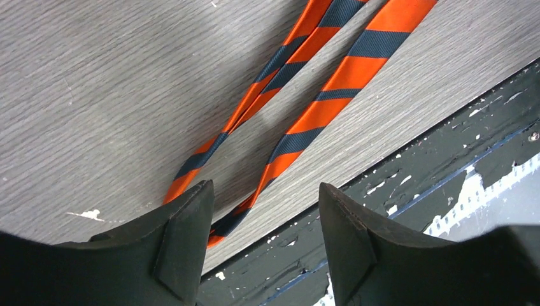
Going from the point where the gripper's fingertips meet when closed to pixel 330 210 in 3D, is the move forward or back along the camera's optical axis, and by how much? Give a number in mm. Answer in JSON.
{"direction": "back", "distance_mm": 34}

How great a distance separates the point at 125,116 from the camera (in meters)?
0.179

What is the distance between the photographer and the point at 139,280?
6.3 cm

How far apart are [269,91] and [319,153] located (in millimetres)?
73

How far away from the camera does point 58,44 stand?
15.6cm

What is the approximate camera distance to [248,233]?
238 millimetres

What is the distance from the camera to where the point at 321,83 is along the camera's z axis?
0.210m

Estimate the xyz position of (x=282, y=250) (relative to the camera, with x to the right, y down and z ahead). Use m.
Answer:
(0.012, 0.089, 0.255)

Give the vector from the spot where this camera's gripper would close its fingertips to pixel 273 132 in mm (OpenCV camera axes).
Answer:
(5, -35, 63)

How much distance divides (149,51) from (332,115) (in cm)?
13.5

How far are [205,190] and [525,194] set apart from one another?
1.290 ft

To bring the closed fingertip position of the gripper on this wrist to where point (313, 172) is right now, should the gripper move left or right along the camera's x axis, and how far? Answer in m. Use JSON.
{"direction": "right", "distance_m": 0.040}

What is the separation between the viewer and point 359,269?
0.080 meters

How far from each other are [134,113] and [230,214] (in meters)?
0.100

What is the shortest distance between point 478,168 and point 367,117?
15.8 centimetres

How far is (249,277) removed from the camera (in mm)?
255

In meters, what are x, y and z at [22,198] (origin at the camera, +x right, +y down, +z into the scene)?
(-0.162, 0.029, 0.178)

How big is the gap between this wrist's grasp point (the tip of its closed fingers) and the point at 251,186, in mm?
76

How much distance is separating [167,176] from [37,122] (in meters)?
0.084

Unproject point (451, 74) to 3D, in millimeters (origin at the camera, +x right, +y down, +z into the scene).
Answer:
(161, -71, 242)

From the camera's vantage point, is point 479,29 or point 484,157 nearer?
point 479,29

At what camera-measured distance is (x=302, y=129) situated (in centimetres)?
20.0

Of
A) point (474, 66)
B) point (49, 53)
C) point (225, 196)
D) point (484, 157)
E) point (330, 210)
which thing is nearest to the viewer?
point (330, 210)

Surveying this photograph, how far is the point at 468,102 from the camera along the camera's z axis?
0.258 m

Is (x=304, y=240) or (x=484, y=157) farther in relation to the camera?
(x=484, y=157)

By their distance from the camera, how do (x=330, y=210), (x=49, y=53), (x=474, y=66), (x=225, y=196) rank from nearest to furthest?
(x=330, y=210) < (x=49, y=53) < (x=225, y=196) < (x=474, y=66)

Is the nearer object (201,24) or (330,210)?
(330,210)
